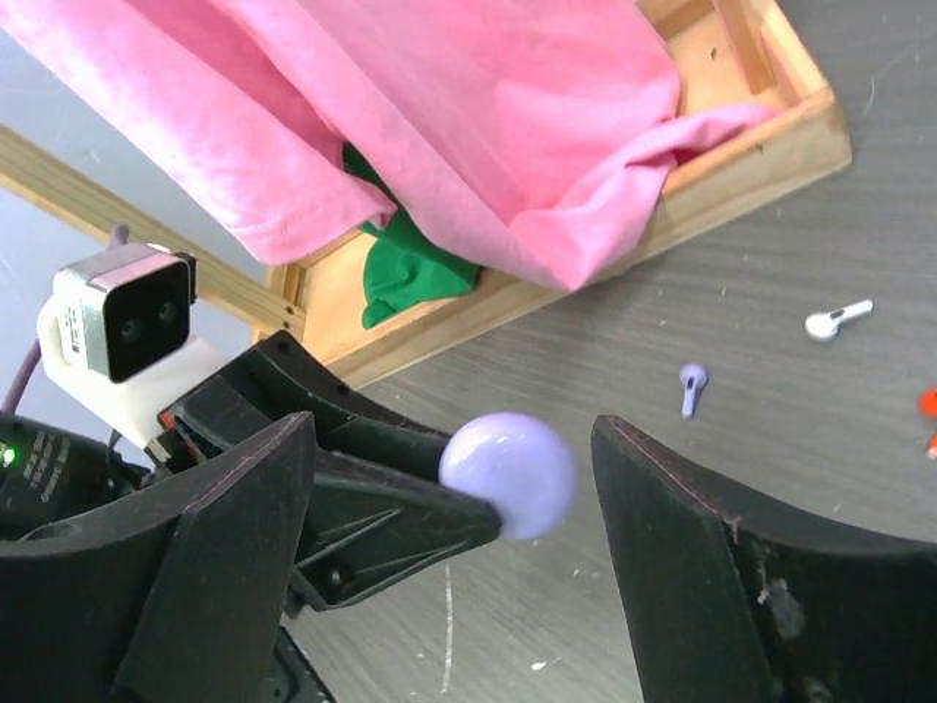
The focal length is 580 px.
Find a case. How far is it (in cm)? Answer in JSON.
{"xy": [508, 472], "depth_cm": 19.9}
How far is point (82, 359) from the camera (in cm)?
20.3
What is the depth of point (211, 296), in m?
0.593
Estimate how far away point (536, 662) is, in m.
0.337
